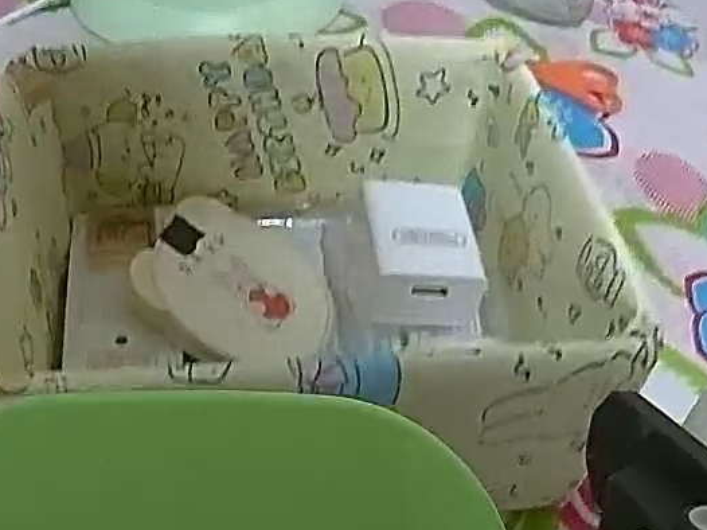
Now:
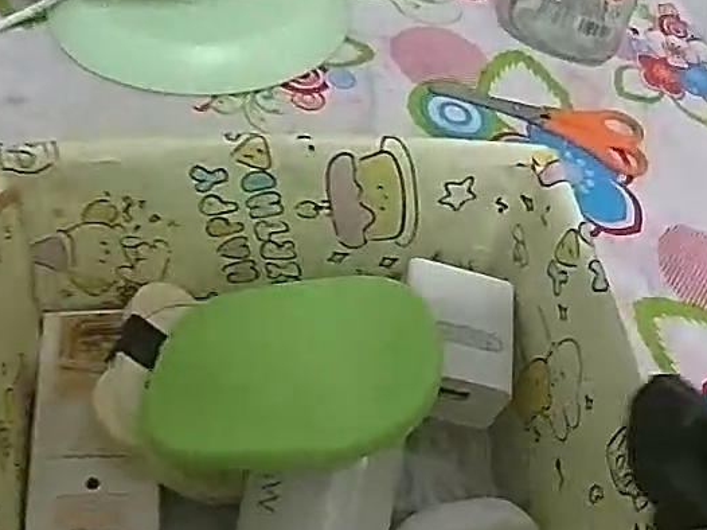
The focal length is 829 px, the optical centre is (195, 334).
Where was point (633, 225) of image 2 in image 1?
[610, 151]
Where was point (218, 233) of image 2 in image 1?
[225, 127]
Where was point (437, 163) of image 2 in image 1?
[412, 56]
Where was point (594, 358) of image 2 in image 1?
[563, 198]
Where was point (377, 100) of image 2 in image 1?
hidden
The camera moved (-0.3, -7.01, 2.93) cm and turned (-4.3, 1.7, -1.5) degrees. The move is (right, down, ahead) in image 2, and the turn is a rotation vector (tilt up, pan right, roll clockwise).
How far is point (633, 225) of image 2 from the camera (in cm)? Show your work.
Same point in image 1: (610, 151)
Lens distortion: too large to triangulate
Depth: about 37.3 cm
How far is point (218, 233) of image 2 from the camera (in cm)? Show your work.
Same point in image 1: (225, 127)
Lens distortion: small
Corrected for the turn = (225, 127) rotated by (4.3, -1.7, 1.5) degrees = (207, 60)
Parallax in y = 60 - 233 = -173 px
Pixels from centre = 60 - 334 = -274 px
Depth = (focal length * move down - pixels from centre * move ahead) / parallax = (829 * (-7.01) - (-274) * 2.93) / (-173) = (-5811.29 - (-802.82)) / (-173) = -5008.47 / (-173) = 29.0 cm
